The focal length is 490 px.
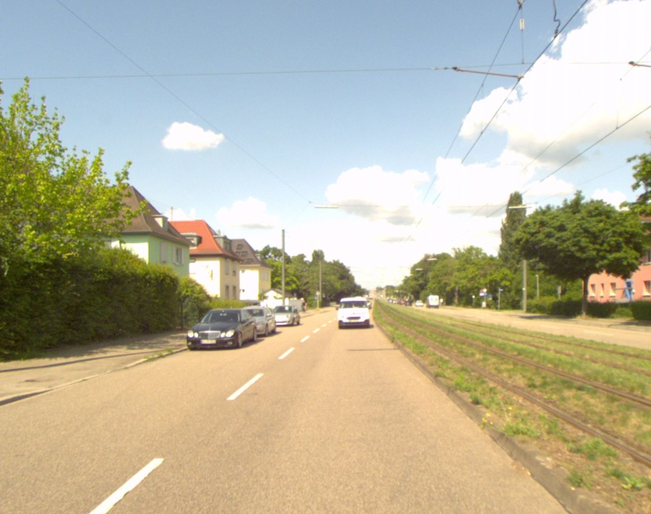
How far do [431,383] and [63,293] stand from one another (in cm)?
1307

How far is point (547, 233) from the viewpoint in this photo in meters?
37.8

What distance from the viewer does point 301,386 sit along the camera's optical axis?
9.54m

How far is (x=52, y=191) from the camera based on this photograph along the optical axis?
14908 millimetres

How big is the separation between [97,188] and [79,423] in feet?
39.9

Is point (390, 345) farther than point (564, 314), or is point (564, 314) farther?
point (564, 314)

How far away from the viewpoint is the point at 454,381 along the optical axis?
9.10m

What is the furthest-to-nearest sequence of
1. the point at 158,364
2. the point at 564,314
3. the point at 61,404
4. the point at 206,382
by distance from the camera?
1. the point at 564,314
2. the point at 158,364
3. the point at 206,382
4. the point at 61,404

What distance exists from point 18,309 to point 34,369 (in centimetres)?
205

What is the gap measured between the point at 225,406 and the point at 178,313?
1973cm

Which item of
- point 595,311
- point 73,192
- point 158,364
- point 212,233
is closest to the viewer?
point 158,364

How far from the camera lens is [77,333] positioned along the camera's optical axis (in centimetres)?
1766

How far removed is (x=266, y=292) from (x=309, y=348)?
5300 cm

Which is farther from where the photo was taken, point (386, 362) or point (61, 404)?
point (386, 362)

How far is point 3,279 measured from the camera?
14.0 m

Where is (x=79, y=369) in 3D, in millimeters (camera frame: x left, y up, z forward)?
(6590, -3060, 13111)

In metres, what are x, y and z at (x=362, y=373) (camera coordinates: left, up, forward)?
(-0.89, -2.76, 11.28)

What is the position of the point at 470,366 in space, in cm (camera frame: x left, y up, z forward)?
(-347, -265, 1135)

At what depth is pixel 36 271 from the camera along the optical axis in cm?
1549

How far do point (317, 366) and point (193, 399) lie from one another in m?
4.40

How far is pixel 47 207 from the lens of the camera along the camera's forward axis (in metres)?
16.1

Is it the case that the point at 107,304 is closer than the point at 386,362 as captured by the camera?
No

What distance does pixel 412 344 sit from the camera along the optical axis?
1646cm
